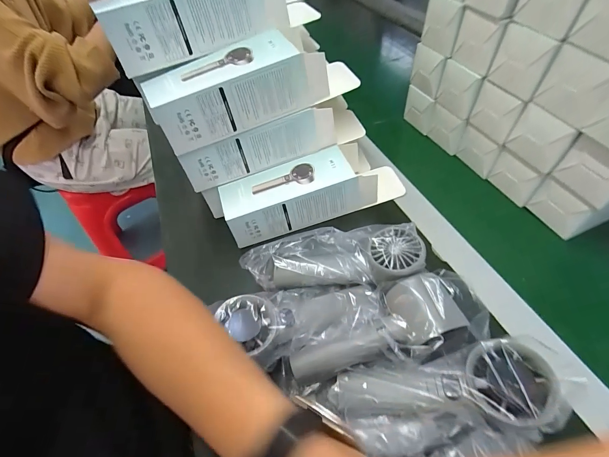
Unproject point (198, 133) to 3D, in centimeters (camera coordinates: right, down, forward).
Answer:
(-11.1, -9.9, 32.8)

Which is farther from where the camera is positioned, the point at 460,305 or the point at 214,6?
the point at 214,6

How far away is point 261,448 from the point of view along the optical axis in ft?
0.470

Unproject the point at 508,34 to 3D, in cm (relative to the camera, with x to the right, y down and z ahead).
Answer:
(22.0, -20.9, 33.9)

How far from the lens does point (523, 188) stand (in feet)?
1.266

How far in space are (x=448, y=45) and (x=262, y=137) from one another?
0.924 ft

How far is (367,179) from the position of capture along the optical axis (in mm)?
384

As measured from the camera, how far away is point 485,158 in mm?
420

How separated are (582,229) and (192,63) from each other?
0.469 m

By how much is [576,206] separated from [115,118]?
117.3cm

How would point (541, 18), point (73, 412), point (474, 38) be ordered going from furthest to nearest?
point (474, 38)
point (541, 18)
point (73, 412)

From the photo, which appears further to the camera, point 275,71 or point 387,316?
point 275,71

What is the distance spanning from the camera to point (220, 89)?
1.019ft

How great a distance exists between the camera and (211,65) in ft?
1.059

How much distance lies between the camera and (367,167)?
17.99 inches

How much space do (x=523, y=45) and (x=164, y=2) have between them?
1.200 feet

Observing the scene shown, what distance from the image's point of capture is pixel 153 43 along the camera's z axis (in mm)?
311

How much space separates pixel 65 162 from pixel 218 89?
29.35 inches

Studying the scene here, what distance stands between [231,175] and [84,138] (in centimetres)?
71.9

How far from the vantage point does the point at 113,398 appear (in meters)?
0.247

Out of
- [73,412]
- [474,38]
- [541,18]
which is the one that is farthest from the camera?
[474,38]

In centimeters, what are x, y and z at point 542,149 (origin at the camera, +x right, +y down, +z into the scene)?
(26.0, -8.7, 34.3)

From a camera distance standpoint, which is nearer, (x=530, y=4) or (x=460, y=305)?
(x=460, y=305)
